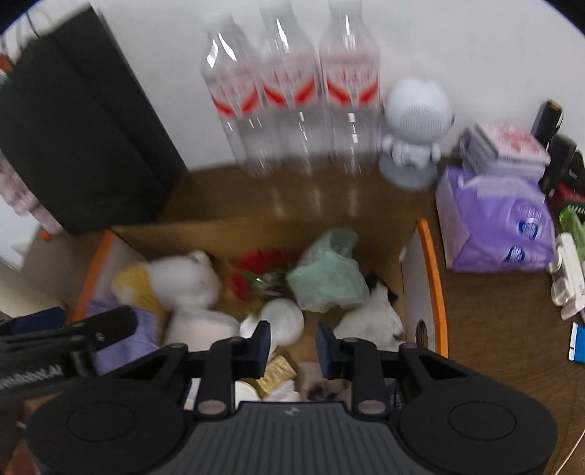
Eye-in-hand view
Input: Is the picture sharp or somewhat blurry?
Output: The picture is somewhat blurry, especially around the things in the box.
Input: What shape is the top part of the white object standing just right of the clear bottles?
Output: Round, like a ball
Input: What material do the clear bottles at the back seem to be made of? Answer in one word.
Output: Plastic
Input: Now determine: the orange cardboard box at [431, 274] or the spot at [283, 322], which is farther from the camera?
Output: The spot at [283, 322] is deeper.
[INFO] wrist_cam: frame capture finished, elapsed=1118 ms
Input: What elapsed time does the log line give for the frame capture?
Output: 1118 ms
